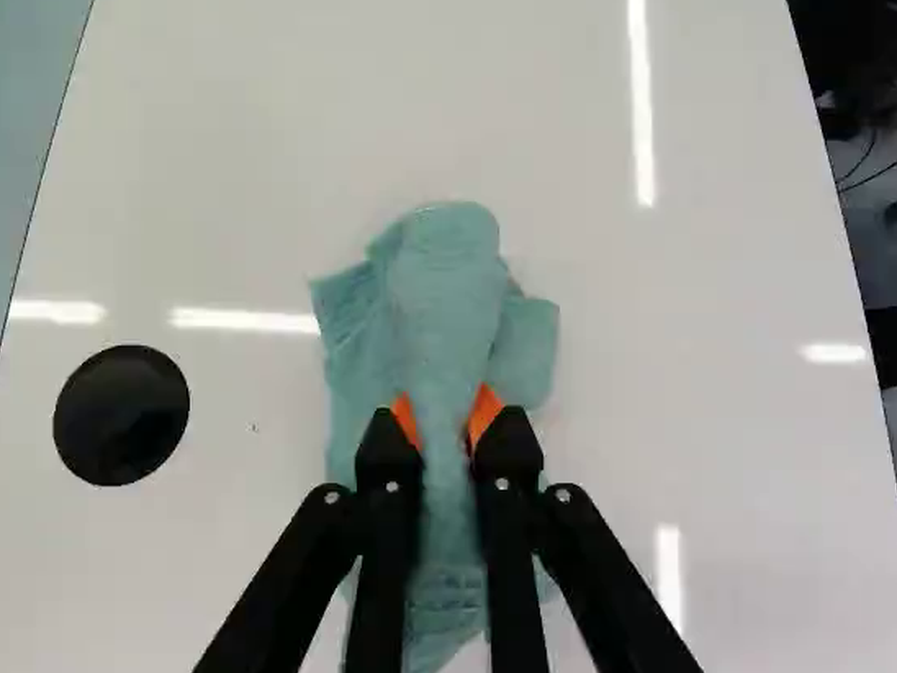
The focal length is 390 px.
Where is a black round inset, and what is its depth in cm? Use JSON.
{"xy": [121, 411], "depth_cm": 24.9}
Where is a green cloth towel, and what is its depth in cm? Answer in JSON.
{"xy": [431, 320], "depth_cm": 15.6}
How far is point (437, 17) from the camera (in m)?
0.318
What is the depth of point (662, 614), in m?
0.089
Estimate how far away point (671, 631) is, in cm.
8.6
